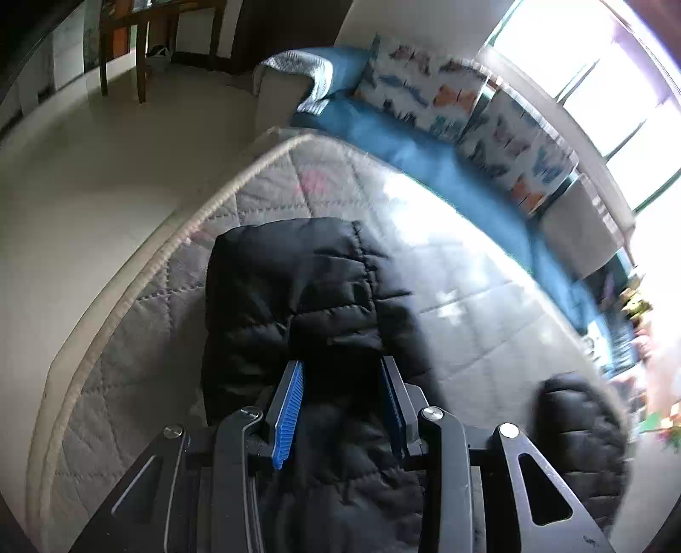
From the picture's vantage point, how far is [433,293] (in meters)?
0.212

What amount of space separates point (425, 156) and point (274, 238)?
1002mm

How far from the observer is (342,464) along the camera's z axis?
10.9 centimetres

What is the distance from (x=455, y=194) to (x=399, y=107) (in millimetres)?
526

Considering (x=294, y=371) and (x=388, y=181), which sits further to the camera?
(x=388, y=181)

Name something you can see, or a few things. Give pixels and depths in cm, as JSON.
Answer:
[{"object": "jacket sleeve", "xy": [297, 289], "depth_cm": 11.8}, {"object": "grey quilted mattress", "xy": [447, 264], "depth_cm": 23.2}, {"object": "blue sofa", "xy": [425, 153], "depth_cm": 91.4}]

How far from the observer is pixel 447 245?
9.56 inches

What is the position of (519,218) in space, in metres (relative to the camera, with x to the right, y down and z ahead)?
(0.883, -0.385, 1.055)

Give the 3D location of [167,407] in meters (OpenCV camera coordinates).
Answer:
(-0.101, 0.065, 0.117)

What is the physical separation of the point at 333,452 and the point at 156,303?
0.448 feet

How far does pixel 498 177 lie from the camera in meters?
1.066

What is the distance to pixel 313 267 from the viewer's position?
0.403 ft

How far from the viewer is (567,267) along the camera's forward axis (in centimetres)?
113.7

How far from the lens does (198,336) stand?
0.140m

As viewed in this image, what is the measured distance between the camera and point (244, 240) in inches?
4.79

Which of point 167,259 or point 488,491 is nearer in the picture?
point 488,491

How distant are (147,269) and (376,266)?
0.492ft
